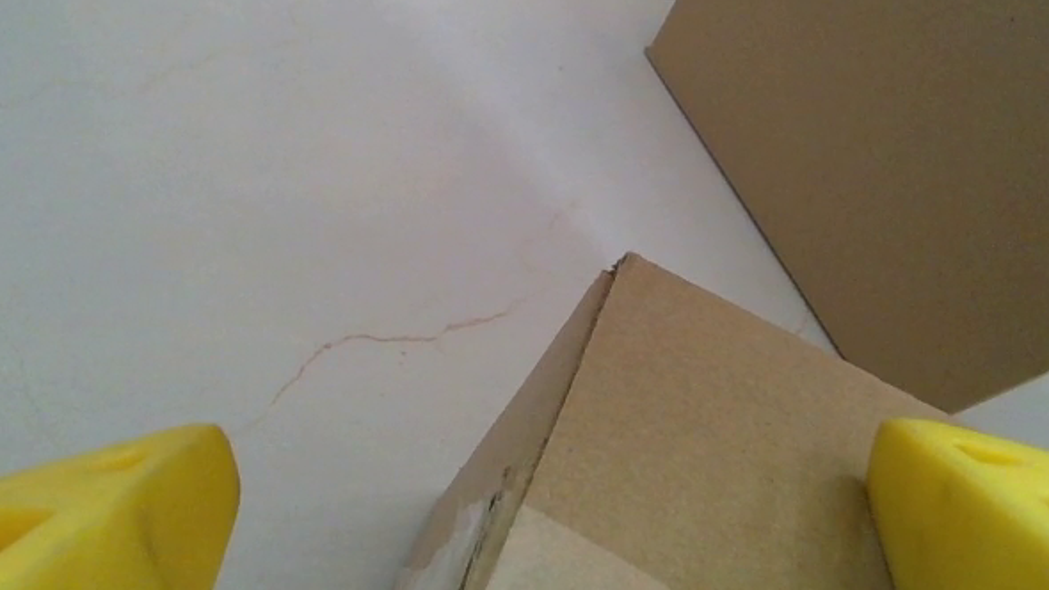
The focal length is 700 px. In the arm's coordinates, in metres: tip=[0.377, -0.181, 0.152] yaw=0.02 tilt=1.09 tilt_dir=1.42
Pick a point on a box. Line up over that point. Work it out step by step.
Box: pixel (697, 448)
Going straight down, the gripper lands at: (549, 458)
Offset right in the image ≈ 0.017 m
Offset up in the image ≈ 0.000 m
Image right, in the arm's axes = (cos(yaw), sin(yaw)) = (cos(0.02), sin(0.02)) = (1.000, 0.020)
Image up, in the arm's axes = (-sin(yaw), cos(yaw)) = (-0.020, 1.000)
Move = offset right × image right + offset up × image up = 0.017 × (1.000, 0.020) + 0.000 × (-0.020, 1.000) = (0.017, 0.000) m
New position = tip + move = (0.377, -0.181) + (0.017, 0.000) = (0.394, -0.181) m
Distance to move = √(0.017² + 0.000²) = 0.017 m
Lined up to begin with (within 0.02 m)? 0.017 < 0.02, so yes
